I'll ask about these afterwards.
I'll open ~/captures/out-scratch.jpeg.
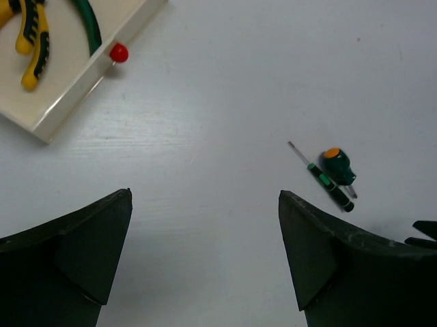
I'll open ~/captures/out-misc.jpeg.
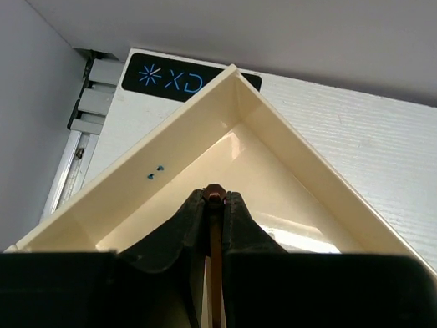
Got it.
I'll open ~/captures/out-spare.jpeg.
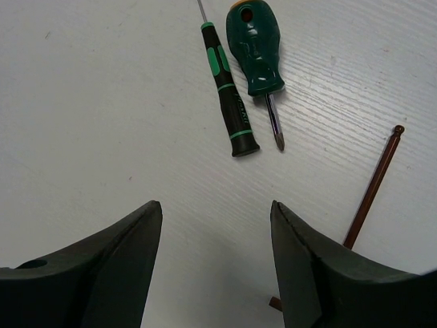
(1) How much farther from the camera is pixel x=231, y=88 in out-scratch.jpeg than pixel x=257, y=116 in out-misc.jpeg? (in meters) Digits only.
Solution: 0.148
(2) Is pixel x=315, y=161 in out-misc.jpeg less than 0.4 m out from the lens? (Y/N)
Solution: Y
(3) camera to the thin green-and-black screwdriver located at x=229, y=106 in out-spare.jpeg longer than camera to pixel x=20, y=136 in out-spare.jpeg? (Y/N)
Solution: N
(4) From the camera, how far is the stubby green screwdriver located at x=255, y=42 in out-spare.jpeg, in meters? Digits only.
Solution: 0.197
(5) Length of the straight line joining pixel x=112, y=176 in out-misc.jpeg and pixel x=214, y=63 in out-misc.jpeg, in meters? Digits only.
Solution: 0.135
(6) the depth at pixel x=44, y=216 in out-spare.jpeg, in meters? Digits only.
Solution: 0.271
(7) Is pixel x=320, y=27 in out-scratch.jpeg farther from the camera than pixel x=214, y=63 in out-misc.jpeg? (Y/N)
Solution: Y
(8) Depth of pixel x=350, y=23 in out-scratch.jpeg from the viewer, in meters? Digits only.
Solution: 0.451
